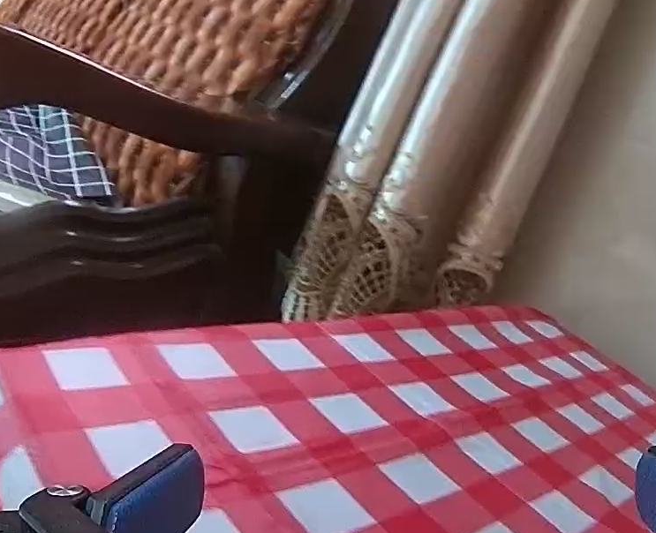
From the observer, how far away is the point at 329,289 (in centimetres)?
69.4

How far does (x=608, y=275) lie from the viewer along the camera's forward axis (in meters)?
0.64

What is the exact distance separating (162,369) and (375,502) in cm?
12.1

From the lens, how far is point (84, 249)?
66.1 cm

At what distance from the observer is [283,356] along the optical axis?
14.73 inches

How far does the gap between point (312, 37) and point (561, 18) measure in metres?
0.29

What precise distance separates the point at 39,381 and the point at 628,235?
1.879 feet

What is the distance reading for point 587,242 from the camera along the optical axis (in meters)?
0.66

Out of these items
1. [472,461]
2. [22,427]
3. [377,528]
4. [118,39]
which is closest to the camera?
[22,427]

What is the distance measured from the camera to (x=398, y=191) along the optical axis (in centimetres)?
64.2

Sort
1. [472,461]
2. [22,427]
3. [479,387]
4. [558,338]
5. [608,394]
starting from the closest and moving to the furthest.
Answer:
[22,427] → [472,461] → [479,387] → [608,394] → [558,338]

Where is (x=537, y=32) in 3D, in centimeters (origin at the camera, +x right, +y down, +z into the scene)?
(20.6, -24.1, 61.6)

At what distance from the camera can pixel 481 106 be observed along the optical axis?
62.9 cm

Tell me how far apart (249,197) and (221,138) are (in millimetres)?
100

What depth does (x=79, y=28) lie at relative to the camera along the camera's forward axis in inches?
43.95

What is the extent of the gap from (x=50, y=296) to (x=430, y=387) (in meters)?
0.41

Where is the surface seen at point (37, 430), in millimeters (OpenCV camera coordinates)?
(-119, 64, 242)

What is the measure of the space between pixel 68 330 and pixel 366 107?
15.25 inches

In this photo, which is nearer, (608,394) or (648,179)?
(608,394)

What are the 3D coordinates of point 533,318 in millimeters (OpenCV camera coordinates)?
(198, 50, 616)

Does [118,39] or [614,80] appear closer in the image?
[614,80]

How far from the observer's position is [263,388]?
0.34 meters

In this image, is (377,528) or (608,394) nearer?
(377,528)
